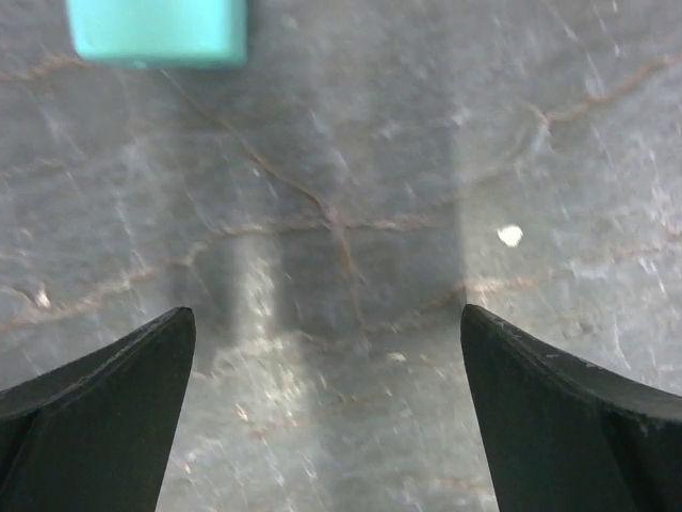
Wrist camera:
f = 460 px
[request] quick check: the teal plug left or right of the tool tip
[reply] left
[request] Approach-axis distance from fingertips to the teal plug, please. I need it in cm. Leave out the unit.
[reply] 3.2
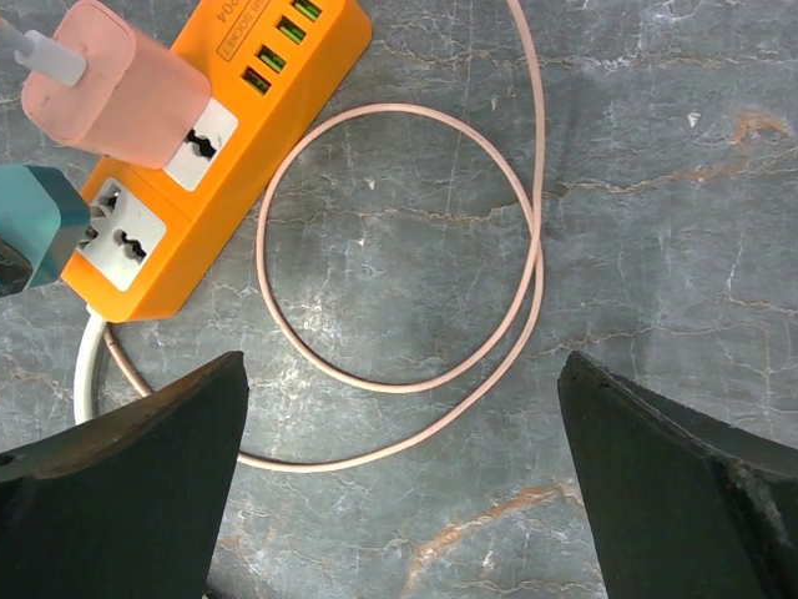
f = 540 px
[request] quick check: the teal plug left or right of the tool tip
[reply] left
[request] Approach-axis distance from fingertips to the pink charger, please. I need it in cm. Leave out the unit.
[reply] 6.9
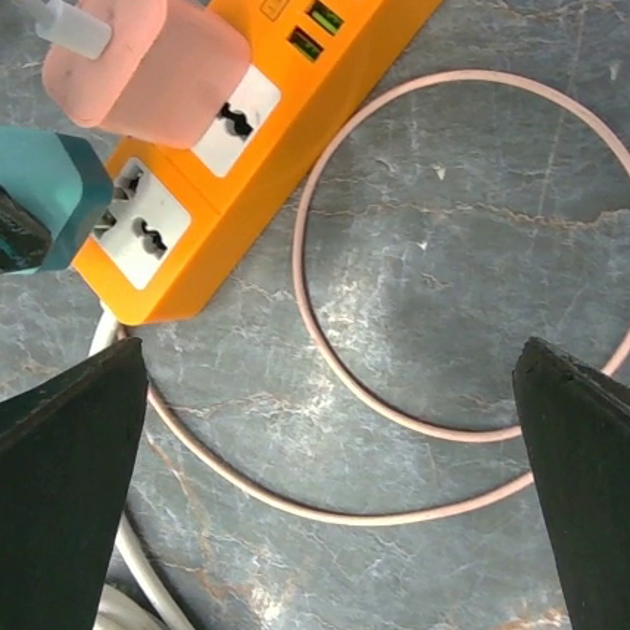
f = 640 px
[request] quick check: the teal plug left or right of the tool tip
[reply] left
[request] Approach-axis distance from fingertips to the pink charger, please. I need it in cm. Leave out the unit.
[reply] 6.3
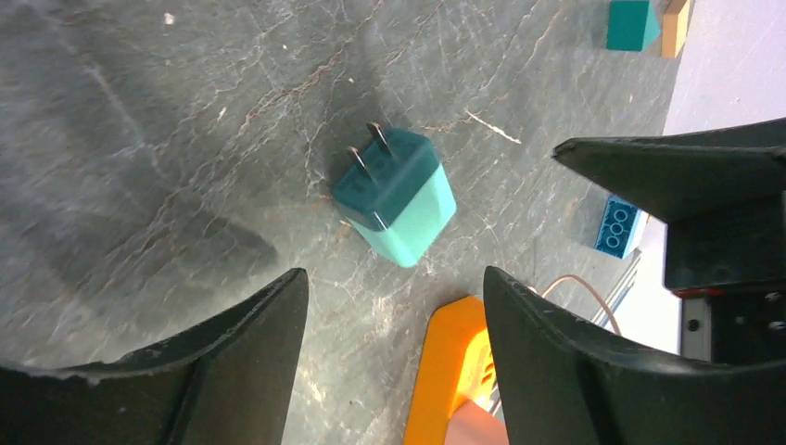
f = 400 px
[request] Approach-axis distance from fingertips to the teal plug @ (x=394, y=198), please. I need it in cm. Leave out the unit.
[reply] 2.2
